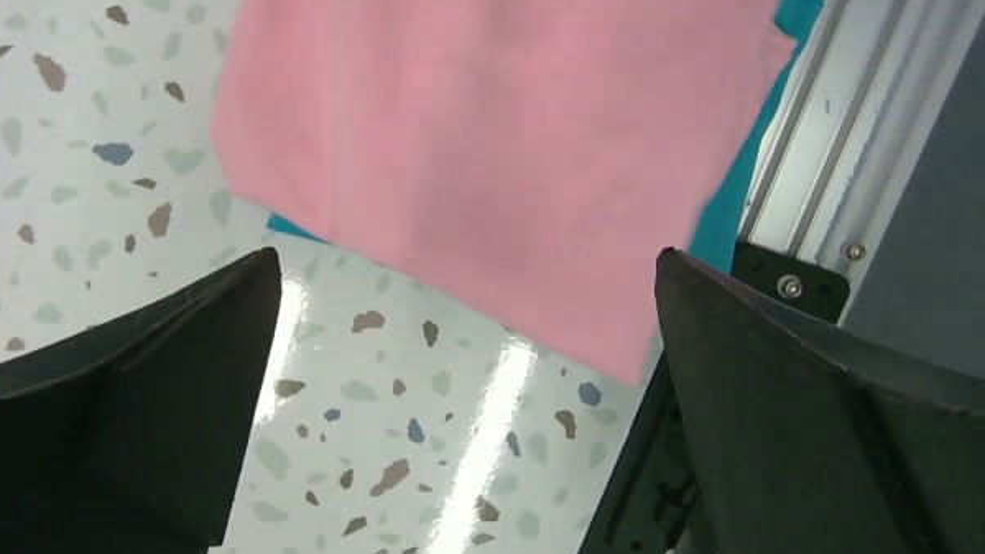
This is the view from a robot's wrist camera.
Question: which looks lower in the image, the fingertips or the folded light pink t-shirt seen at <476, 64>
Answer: The fingertips.

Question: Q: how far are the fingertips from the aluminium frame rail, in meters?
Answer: 0.290 m.

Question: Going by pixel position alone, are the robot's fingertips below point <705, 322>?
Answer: No.

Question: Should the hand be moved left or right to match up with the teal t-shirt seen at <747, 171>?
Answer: Right.

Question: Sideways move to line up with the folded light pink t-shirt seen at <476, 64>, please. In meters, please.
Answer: 0.003 m to the right.

